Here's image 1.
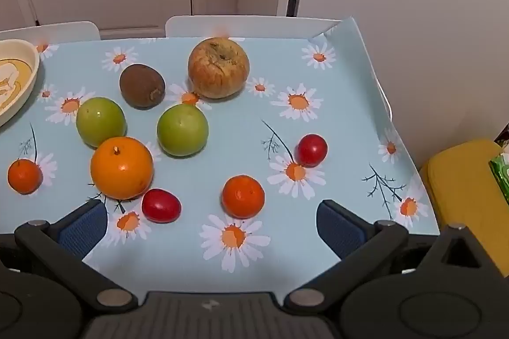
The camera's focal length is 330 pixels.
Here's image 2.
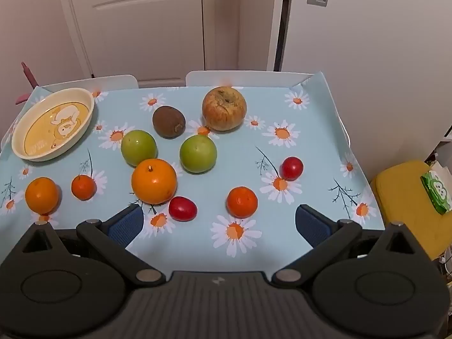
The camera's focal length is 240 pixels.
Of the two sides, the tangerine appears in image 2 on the left.
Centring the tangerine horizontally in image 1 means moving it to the right.
